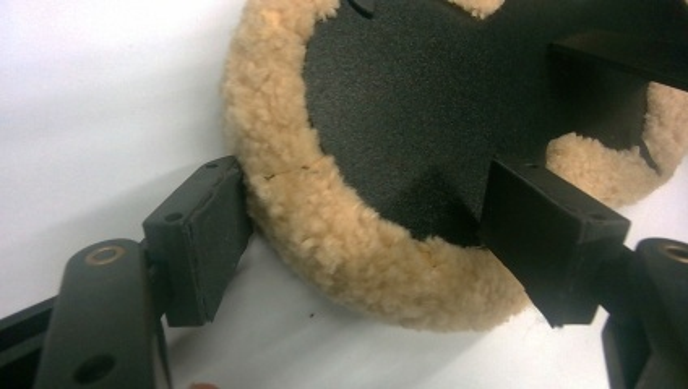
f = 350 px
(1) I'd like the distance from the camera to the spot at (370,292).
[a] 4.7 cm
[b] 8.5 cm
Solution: b
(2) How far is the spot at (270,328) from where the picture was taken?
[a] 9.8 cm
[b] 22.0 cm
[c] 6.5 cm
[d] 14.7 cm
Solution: a
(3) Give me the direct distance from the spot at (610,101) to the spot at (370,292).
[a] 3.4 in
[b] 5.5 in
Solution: b
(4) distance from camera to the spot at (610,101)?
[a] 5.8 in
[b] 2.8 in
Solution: a
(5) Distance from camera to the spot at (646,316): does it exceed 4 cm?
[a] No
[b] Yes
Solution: b
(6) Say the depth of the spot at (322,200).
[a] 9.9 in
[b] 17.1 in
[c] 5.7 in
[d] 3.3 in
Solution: d
